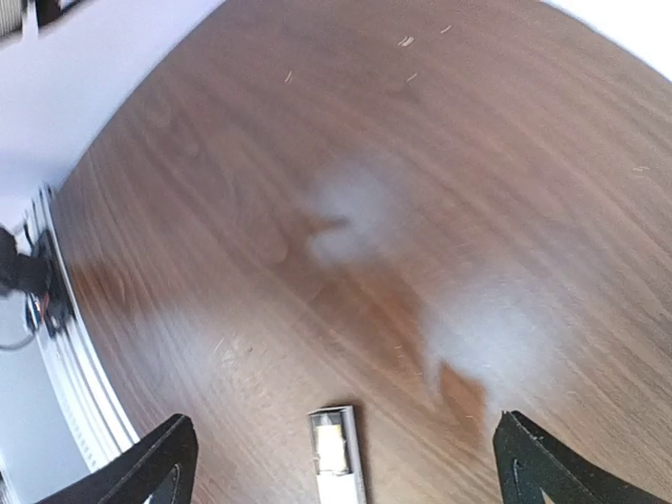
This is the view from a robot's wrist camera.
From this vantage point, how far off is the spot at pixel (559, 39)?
30.6 cm

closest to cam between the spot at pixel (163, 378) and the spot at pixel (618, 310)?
the spot at pixel (618, 310)

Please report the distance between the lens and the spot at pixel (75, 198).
47.7 cm

